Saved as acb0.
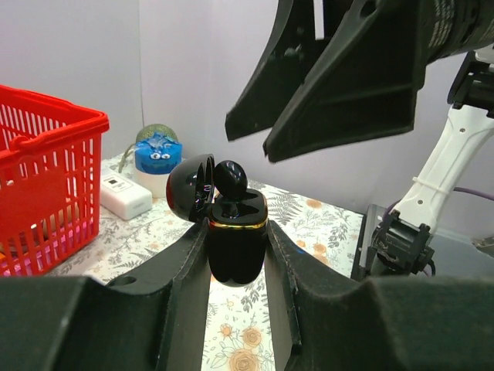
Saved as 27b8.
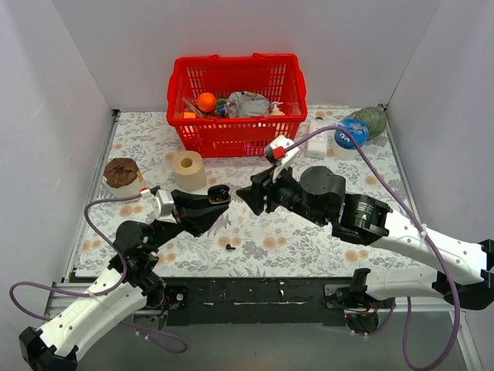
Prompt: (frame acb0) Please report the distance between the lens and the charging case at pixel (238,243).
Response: 0.112 m

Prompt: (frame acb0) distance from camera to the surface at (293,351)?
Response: 0.068 m

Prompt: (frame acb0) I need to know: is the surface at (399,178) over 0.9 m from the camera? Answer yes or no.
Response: No

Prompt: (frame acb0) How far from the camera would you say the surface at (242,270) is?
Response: 0.121 m

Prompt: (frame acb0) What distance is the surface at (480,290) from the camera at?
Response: 0.034 m

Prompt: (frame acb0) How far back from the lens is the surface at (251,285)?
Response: 0.524 m

